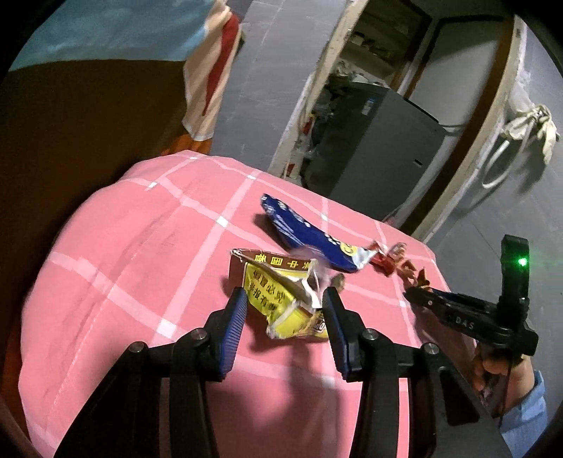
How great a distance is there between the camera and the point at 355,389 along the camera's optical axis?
11.7cm

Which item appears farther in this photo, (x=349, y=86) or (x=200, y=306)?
(x=349, y=86)

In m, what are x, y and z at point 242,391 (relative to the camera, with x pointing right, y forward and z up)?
(-0.022, 0.095, -0.084)

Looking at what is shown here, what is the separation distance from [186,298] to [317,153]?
1.447 metres

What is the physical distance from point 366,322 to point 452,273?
0.883m

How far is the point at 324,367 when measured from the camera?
0.410ft

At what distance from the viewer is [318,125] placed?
141.1cm

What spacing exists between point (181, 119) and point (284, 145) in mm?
370

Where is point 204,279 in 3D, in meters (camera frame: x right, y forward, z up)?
(-0.052, 0.136, -0.028)

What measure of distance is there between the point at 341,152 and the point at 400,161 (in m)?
0.335

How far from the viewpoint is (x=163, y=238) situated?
5.28 inches

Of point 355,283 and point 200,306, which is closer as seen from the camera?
point 200,306

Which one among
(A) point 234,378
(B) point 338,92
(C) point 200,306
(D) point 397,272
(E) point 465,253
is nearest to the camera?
(A) point 234,378

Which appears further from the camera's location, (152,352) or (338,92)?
(338,92)

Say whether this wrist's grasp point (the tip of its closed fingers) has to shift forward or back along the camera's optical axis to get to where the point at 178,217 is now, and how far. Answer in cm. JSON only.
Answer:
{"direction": "forward", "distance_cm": 2.4}

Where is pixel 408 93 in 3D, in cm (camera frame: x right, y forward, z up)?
(104.6, 126.6, 119.8)

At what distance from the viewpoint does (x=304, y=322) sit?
10.6 cm

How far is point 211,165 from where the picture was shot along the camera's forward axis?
240mm

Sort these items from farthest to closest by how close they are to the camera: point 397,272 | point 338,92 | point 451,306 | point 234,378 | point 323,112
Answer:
point 323,112
point 338,92
point 397,272
point 451,306
point 234,378

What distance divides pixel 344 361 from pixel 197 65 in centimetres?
37.7

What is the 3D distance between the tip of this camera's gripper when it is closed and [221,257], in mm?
56

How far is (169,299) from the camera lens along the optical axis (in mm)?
112

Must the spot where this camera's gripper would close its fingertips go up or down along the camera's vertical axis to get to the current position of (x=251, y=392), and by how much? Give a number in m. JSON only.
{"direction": "down", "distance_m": 0.051}

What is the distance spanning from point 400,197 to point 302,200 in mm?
1103

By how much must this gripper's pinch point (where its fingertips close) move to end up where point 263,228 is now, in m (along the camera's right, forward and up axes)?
(-0.018, 0.072, 0.043)

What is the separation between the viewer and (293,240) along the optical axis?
19.4 cm

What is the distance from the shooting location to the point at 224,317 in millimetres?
88
